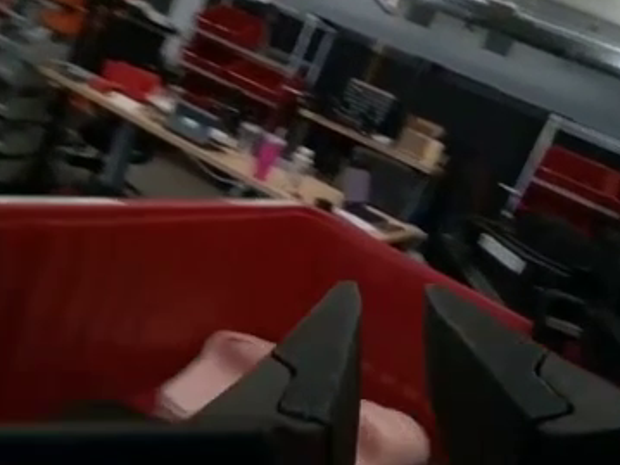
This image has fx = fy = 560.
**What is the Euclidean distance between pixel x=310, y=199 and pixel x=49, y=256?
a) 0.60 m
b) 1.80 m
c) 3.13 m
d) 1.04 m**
b)

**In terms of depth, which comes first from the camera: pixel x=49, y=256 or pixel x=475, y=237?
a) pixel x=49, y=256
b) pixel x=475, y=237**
a)

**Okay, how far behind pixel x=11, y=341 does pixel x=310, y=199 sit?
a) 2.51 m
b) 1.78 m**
b)

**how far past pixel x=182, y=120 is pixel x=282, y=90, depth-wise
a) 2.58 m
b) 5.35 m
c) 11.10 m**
a)

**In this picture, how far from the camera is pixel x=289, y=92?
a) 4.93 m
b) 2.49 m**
a)

